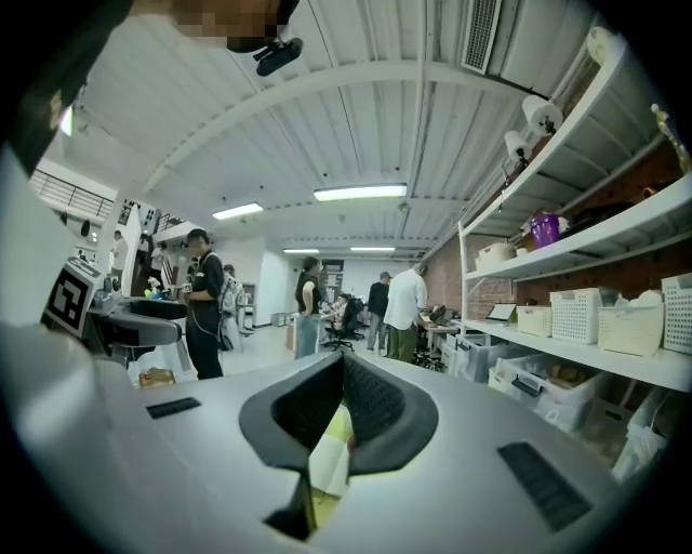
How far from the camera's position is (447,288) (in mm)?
3157

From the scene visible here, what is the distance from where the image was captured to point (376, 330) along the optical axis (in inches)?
127.84

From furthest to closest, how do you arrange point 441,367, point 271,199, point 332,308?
point 332,308 > point 271,199 > point 441,367

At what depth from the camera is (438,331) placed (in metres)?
2.297

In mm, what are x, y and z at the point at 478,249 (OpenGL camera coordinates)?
(1968, 361, -2043)

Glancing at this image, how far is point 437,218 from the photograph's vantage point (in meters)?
3.034

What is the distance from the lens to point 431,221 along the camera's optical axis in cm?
323.4

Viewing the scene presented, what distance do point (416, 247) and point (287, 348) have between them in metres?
4.300

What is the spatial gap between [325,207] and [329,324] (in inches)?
92.63

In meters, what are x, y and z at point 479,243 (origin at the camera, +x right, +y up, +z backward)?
(1.974, 0.440, -2.019)

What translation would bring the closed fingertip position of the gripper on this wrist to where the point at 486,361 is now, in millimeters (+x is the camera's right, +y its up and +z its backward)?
(976, -563, -742)

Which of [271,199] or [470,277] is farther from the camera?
[271,199]

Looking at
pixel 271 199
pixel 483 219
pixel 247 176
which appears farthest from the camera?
pixel 271 199

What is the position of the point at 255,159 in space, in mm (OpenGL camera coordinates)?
(-1222, 1531, -1765)

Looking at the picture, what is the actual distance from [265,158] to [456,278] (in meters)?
3.682

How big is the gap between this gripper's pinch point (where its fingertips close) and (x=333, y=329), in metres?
3.372

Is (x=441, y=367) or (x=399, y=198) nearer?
(x=441, y=367)

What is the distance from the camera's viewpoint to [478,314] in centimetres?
194.4

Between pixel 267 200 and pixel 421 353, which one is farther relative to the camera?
pixel 267 200

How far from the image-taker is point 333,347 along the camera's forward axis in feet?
10.871

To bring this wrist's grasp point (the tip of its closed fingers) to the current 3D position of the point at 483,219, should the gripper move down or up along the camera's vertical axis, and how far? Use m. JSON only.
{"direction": "up", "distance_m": 0.480}

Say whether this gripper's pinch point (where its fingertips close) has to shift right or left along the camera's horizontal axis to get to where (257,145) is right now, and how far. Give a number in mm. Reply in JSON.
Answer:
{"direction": "left", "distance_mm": 1073}

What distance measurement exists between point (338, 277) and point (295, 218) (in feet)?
7.480

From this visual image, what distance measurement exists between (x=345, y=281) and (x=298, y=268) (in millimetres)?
1902

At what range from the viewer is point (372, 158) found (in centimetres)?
179.3

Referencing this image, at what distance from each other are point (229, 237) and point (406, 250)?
18.521ft

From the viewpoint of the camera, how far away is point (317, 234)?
4.540m
